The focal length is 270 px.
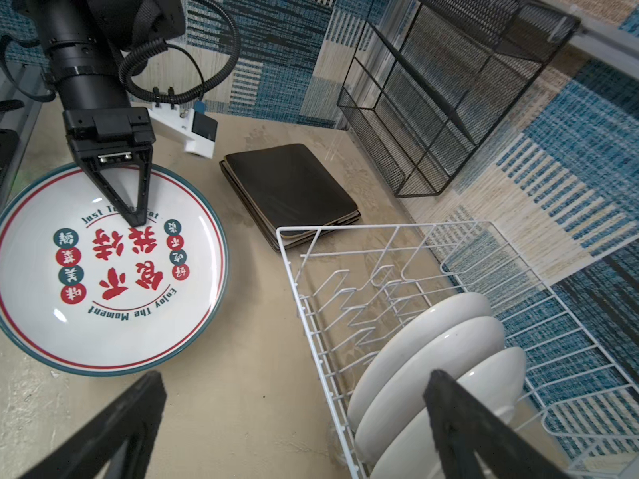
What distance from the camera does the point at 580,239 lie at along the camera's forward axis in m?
0.447

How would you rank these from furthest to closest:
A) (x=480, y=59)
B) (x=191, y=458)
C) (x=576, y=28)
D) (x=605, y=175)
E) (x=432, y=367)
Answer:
(x=480, y=59) → (x=605, y=175) → (x=576, y=28) → (x=191, y=458) → (x=432, y=367)

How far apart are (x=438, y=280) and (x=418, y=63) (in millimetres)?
482

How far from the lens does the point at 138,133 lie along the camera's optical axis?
237 millimetres

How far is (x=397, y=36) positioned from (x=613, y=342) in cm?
70.5

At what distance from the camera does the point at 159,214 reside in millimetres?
289

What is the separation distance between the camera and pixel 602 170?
1.389 ft

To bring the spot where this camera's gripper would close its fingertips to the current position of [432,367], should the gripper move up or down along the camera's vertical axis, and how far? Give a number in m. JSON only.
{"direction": "down", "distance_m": 0.049}

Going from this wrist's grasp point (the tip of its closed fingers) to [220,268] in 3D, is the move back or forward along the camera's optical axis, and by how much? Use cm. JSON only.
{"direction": "forward", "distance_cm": 21.7}

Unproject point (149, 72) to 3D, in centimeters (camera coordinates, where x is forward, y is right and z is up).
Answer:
(57.9, -38.9, 35.9)

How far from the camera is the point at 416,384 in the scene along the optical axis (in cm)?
23.0

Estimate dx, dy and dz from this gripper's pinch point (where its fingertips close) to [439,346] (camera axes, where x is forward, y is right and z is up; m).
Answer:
(0.145, 0.110, -0.035)

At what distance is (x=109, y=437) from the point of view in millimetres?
65

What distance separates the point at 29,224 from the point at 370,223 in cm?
52.7

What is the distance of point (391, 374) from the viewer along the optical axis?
240 millimetres

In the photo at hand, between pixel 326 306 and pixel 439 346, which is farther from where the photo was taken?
pixel 326 306

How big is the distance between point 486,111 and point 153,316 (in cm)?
64.1

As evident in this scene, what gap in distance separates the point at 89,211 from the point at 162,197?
69 millimetres

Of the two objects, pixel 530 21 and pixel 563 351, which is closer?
pixel 530 21

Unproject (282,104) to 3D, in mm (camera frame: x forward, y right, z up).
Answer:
(767, -108, 363)

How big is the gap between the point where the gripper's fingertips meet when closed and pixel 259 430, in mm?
257

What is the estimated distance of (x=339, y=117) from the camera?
0.870 metres

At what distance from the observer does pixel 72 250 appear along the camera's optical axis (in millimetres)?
242

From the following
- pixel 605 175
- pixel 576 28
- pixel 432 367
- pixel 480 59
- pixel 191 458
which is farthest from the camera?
pixel 480 59

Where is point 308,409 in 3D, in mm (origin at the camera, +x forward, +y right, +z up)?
(328, -15, -193)

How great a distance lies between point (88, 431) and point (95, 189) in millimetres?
271

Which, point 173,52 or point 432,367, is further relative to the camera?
point 173,52
